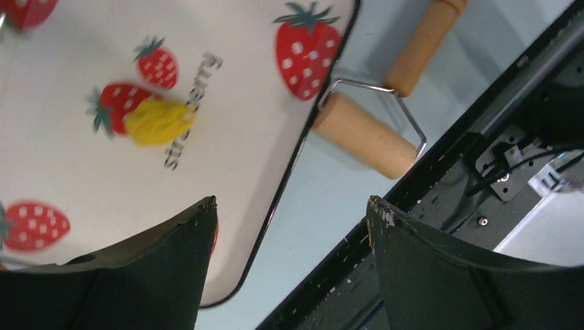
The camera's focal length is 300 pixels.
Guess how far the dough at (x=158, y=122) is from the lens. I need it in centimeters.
23.6
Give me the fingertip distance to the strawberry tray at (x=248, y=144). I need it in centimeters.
14.2
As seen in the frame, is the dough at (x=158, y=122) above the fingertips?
yes
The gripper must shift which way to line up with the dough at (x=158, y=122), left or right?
left
